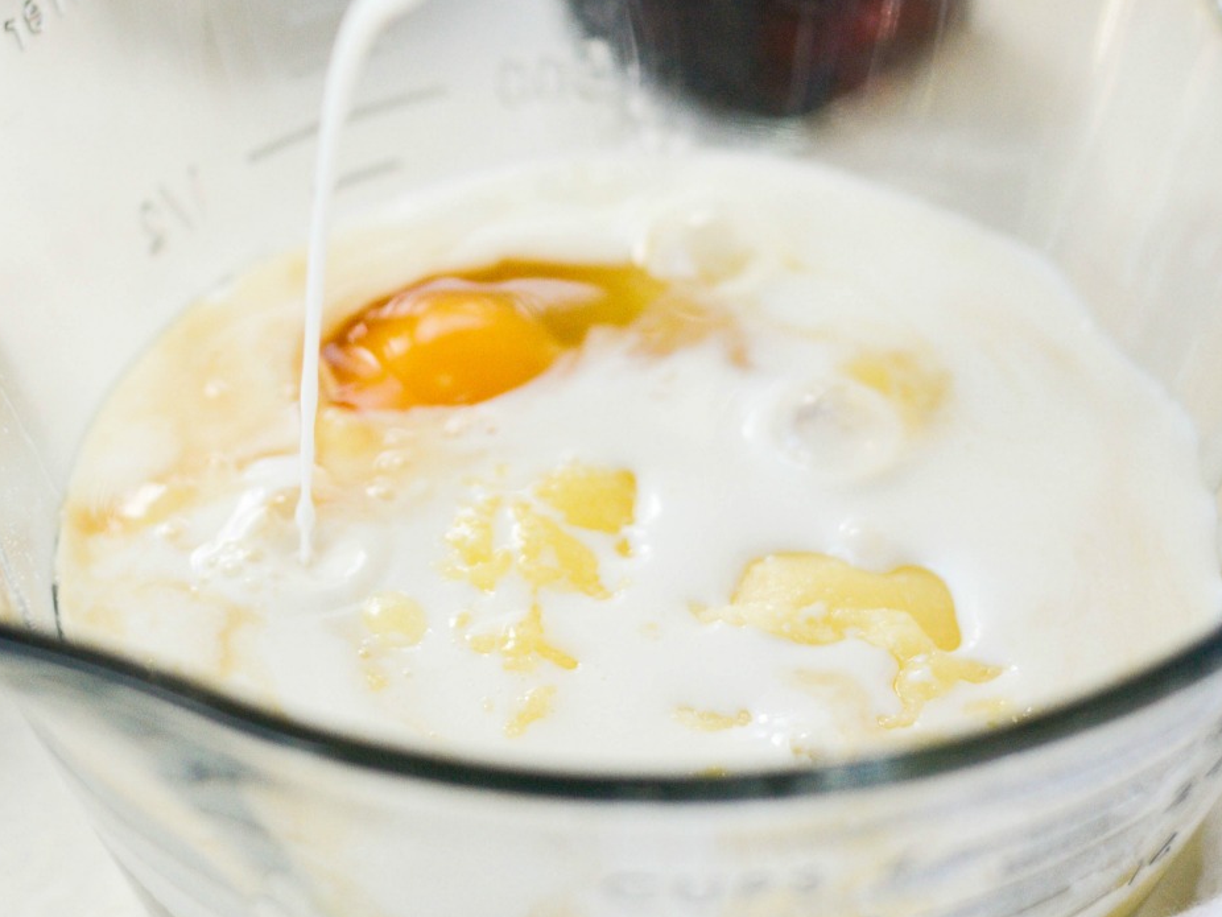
What's the distance to the egg yolk from the camera position? (in mm) -> 495 mm
Check if pixel (568,599) is closer to camera than pixel (917,49). -> Yes
Say the depth of pixel (528,325). (in mm) -> 497 mm
What distance is there between the egg yolk at (475,331) and pixel (568,599)? (in mm) -> 48 mm
How far does the camera sit from pixel (729,721)? (in mm) -> 443 mm
